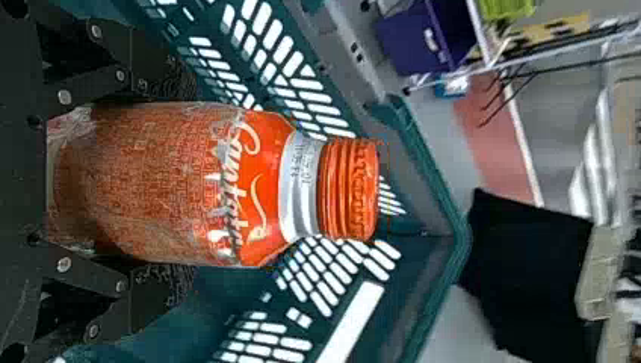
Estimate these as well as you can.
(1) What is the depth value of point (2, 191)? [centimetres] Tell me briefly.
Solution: Depth: 8 cm.
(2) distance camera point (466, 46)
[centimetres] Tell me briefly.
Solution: Estimated at 162 cm.
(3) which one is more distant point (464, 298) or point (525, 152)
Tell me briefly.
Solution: My answer is point (525, 152).
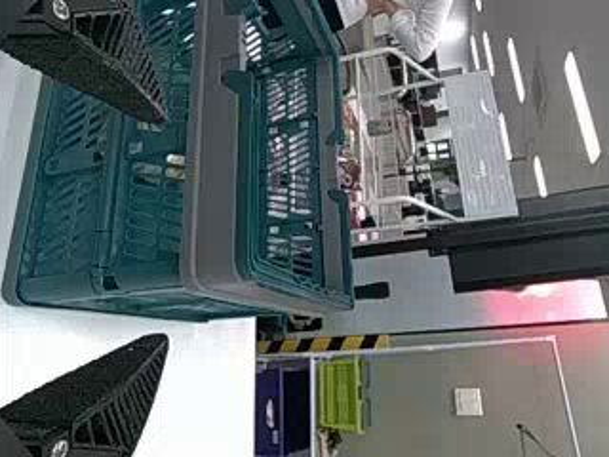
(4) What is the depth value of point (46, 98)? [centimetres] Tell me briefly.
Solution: Depth: 45 cm.
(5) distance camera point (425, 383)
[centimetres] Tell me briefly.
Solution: Estimated at 210 cm.
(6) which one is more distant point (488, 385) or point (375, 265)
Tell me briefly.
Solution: My answer is point (375, 265).
